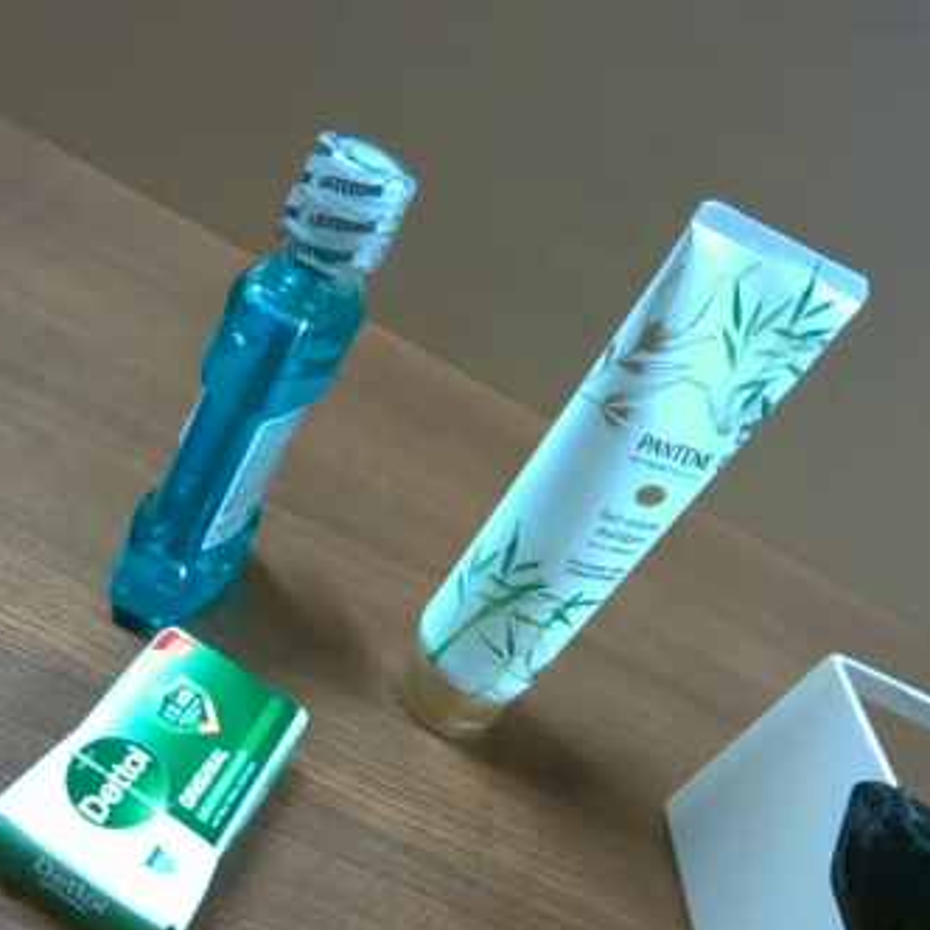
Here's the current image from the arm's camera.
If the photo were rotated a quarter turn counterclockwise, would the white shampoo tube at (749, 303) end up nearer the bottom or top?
Top
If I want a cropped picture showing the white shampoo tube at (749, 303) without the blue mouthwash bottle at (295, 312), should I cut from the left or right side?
Left
